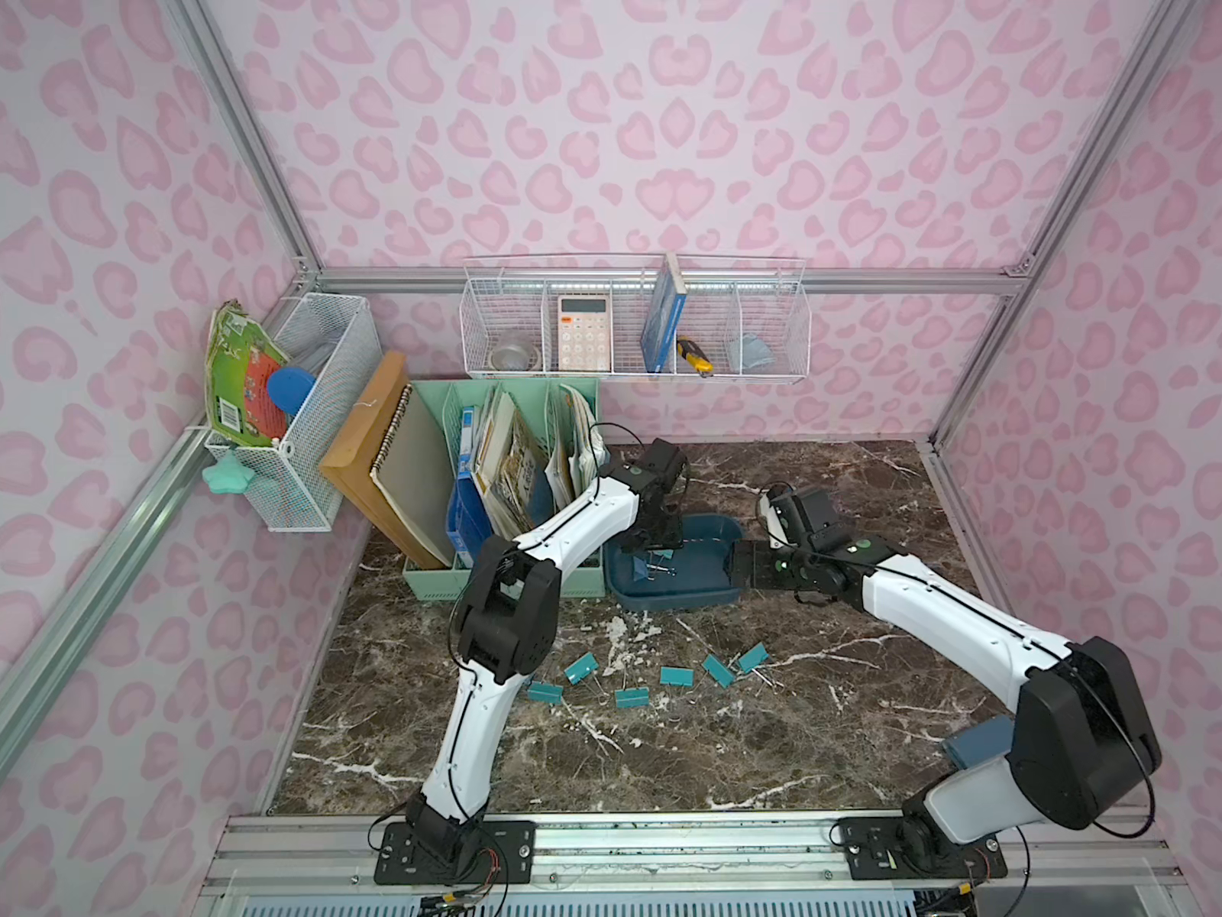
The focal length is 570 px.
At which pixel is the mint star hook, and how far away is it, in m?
(226, 475), 0.637 m
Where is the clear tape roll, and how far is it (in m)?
(509, 356), 0.978 m
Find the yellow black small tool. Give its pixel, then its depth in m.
(691, 352), 0.964 m
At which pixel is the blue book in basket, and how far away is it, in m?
(661, 330), 0.906 m
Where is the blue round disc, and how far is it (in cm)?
(288, 387), 76.9 cm
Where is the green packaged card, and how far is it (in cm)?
(240, 358), 73.1 cm
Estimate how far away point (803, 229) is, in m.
0.935
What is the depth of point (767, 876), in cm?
73.7
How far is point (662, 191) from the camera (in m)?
0.888
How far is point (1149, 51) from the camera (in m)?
0.724
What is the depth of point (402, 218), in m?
0.910
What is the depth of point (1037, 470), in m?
0.993
